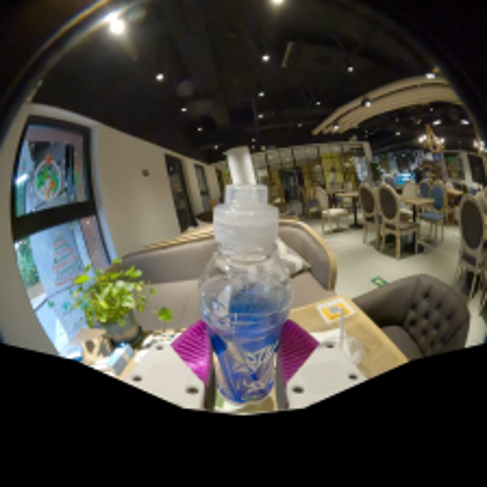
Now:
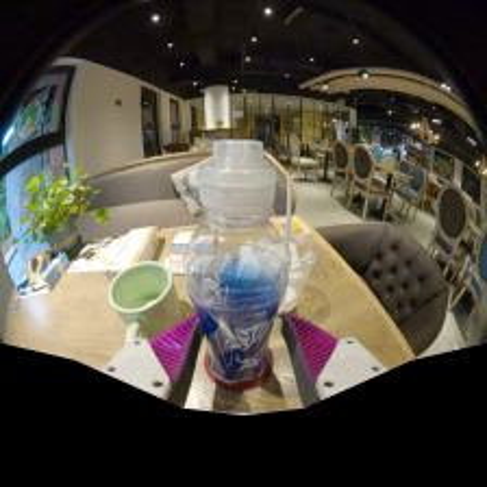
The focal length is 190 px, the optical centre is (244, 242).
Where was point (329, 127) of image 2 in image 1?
[348, 167]
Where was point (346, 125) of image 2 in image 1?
[363, 160]
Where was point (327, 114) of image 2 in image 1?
[343, 154]
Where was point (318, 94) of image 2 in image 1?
[331, 136]
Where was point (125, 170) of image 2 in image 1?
[167, 249]
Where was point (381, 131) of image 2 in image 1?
[395, 156]
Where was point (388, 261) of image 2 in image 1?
[421, 309]
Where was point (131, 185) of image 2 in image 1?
[175, 264]
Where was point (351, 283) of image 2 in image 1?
[387, 353]
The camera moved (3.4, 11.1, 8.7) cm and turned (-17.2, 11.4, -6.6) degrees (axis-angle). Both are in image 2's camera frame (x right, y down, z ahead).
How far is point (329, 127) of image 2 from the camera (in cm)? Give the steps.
In image 1: (348, 167)
Lens distortion: too large to triangulate
Depth ≈ 527.4 cm
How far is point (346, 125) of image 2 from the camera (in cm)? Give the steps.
In image 1: (363, 160)
Lens distortion: too large to triangulate
Depth ≈ 486.2 cm
